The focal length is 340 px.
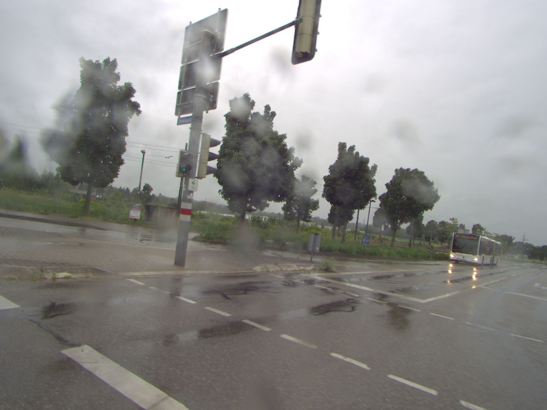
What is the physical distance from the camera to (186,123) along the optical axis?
9185mm

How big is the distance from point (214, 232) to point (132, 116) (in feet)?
29.9

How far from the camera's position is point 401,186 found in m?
37.5

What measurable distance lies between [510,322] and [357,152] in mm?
21663

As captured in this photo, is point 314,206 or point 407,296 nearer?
point 407,296

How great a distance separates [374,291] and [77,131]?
18851mm

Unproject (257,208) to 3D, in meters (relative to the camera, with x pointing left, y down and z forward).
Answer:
(2.03, 0.50, 44.21)

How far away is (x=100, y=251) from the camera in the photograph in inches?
366

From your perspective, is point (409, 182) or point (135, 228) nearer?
point (135, 228)

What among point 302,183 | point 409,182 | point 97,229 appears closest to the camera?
point 97,229

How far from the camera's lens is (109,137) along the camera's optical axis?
20647mm

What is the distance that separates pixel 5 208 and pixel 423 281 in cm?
2122

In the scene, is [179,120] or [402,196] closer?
[179,120]

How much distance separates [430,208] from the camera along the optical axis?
1484 inches

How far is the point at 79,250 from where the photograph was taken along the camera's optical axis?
9015mm

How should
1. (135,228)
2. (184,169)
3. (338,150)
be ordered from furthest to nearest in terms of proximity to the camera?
(338,150), (135,228), (184,169)

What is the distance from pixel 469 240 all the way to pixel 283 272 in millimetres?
29822

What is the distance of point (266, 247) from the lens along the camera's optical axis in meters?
19.5

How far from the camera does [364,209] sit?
2924 cm

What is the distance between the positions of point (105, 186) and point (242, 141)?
9136 millimetres

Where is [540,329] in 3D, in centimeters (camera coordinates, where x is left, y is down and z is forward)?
(-567, 255, 713)

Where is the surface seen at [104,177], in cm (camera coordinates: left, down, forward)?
(1045, -165, 2087)

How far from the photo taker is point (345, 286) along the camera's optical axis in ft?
30.1
